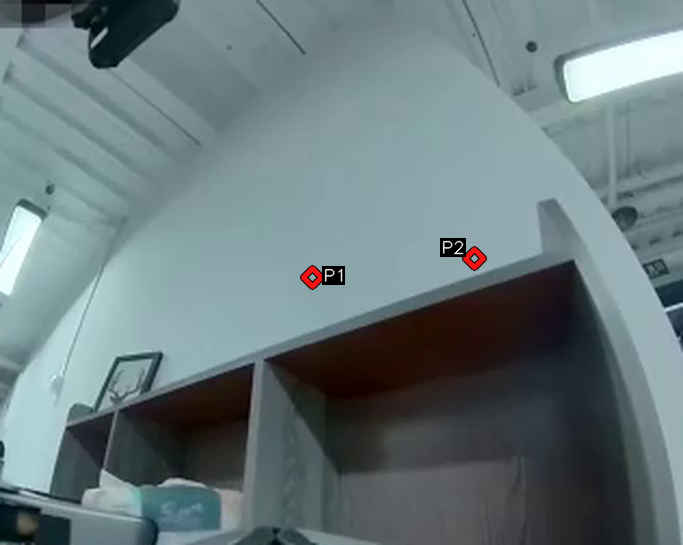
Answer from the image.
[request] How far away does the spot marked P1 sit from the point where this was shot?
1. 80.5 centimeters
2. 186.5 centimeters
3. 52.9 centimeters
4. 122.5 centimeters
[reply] 3. 52.9 centimeters
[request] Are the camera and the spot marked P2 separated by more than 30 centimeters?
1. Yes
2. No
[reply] 1. Yes
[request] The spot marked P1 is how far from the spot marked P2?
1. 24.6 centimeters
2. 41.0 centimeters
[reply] 1. 24.6 centimeters
